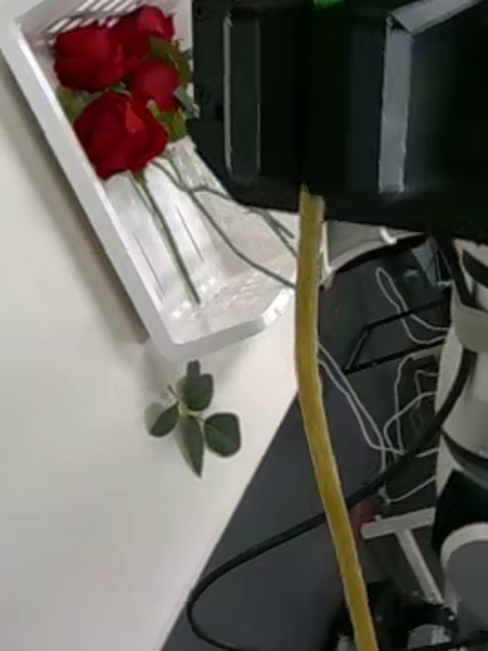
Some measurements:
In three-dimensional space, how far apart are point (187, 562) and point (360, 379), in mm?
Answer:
Around 2657 millimeters, point to point.
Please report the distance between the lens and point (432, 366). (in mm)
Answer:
Point (432, 366) sits about 3973 millimeters away.
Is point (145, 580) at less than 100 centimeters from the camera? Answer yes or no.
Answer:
yes
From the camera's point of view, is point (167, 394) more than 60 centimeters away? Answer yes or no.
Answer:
yes
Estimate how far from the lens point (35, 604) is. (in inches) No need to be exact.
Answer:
It's 20 inches away.
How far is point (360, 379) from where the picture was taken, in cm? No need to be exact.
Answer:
Point (360, 379) sits about 326 centimeters away.
